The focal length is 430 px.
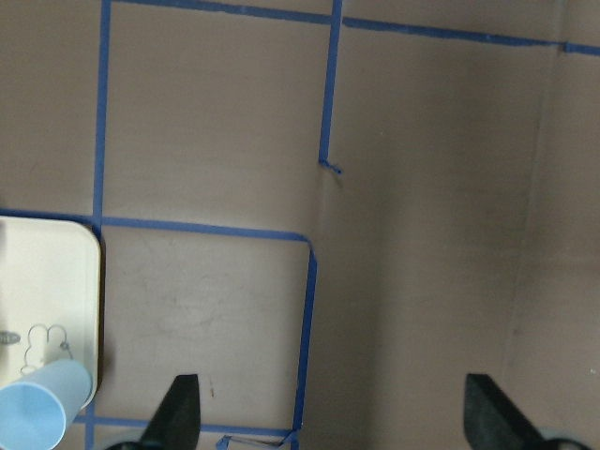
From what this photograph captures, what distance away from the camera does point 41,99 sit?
1.516ft

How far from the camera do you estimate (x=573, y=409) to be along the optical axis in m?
0.536

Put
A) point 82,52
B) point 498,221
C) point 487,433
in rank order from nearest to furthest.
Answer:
point 487,433 < point 82,52 < point 498,221

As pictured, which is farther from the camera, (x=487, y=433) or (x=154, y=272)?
(x=154, y=272)

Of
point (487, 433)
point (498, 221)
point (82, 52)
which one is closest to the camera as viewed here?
point (487, 433)

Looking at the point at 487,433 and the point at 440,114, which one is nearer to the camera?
the point at 487,433

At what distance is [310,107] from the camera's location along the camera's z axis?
18.59 inches

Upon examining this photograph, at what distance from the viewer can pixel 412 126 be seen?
1.570ft

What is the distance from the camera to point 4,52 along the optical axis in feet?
1.489

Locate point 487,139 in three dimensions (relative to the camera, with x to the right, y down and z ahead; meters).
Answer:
(0.205, -0.095, 0.483)

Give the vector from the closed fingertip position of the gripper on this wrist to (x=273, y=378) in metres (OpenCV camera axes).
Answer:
(-0.048, 0.125, 0.355)

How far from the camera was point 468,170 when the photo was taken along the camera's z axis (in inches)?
19.20

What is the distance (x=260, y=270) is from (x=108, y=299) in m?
0.177

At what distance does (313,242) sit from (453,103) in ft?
0.713

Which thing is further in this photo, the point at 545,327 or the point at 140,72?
the point at 545,327

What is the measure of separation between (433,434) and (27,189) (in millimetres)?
554

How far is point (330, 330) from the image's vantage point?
1.671 feet

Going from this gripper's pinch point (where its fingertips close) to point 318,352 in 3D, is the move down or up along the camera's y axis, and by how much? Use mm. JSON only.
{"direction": "down", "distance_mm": 92}

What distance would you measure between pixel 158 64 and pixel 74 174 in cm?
15.2

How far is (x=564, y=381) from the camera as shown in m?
0.530

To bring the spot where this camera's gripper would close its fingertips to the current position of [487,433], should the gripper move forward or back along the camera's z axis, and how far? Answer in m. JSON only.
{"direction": "back", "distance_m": 0.032}

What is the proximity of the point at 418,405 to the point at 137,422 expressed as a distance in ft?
1.114

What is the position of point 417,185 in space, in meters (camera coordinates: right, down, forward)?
(0.128, -0.044, 0.488)

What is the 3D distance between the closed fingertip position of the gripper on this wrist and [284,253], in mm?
337

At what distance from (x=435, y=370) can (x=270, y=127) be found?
346mm

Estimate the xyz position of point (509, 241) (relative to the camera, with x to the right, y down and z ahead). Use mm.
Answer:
(238, 20, 501)

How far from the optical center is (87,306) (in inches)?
19.50
